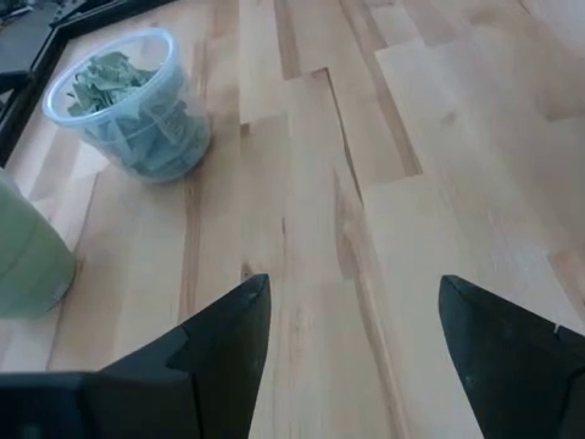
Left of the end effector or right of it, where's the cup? Left.
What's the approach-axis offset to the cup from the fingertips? 166 millimeters.
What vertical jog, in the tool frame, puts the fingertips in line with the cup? 44 millimeters up.
